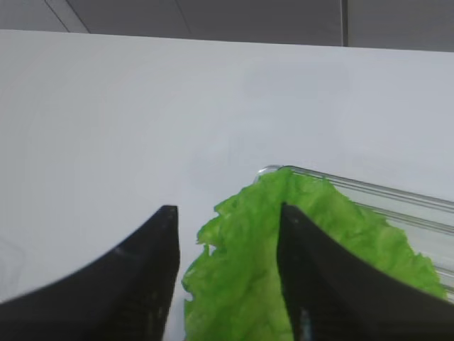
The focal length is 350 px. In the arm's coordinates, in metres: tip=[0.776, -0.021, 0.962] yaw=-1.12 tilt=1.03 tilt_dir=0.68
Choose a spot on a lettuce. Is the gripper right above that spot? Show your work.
Lettuce: pixel (237, 305)
Spot straight below the gripper: (257, 283)
Gap right in the image ≈ -0.008 m
Gap up in the image ≈ -0.008 m
Image right, in the arm's axes = (cos(yaw), sin(yaw)) = (cos(-1.12), sin(-1.12)) = (0.436, -0.900)
Image up, in the arm's axes = (-sin(yaw), cos(yaw)) = (0.900, 0.436)
Move = gap right × image right + gap up × image up = -0.008 × (0.436, -0.900) + (-0.008) × (0.900, 0.436) = (-0.011, 0.004) m
Target = tip + move = (0.776, -0.021) + (-0.011, 0.004) = (0.765, -0.017) m
Distance to move = √((-0.011)² + 0.004²) = 0.012 m
Lined up (within 0.02 m)? 0.012 < 0.02, so yes
